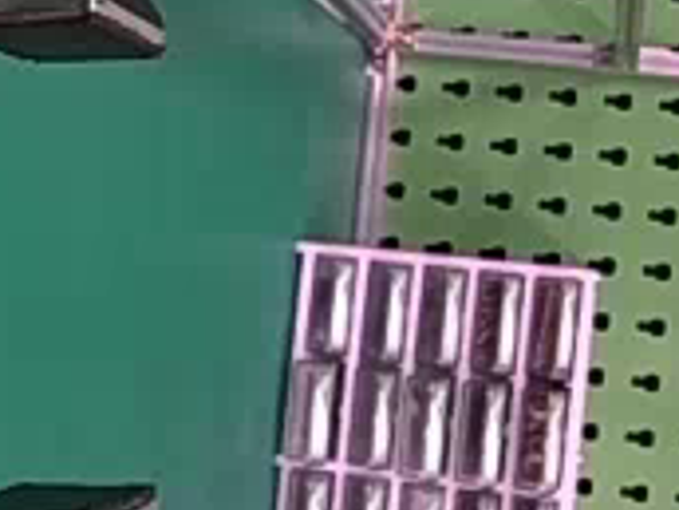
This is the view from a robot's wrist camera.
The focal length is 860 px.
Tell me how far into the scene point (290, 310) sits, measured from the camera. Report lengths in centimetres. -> 66.1 centimetres
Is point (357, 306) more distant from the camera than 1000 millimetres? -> no
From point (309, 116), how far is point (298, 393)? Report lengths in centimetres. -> 20.7 centimetres
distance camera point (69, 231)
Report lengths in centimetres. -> 41.1 centimetres
